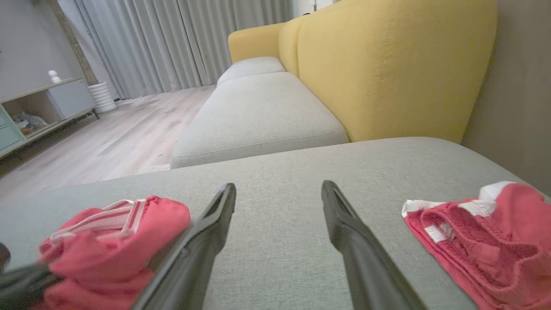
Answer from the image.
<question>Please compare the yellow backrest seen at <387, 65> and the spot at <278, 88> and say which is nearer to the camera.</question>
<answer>the yellow backrest seen at <387, 65></answer>
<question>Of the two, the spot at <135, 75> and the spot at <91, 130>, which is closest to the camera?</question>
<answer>the spot at <91, 130></answer>
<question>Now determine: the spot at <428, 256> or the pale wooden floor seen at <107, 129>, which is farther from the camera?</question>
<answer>the pale wooden floor seen at <107, 129></answer>
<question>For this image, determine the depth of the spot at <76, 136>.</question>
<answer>~2.15m</answer>
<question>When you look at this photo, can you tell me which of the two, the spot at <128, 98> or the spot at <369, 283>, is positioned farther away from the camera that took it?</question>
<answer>the spot at <128, 98></answer>
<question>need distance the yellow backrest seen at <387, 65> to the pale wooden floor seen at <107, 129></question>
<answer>~2.64m</answer>
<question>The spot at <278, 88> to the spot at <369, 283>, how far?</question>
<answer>~1.07m</answer>
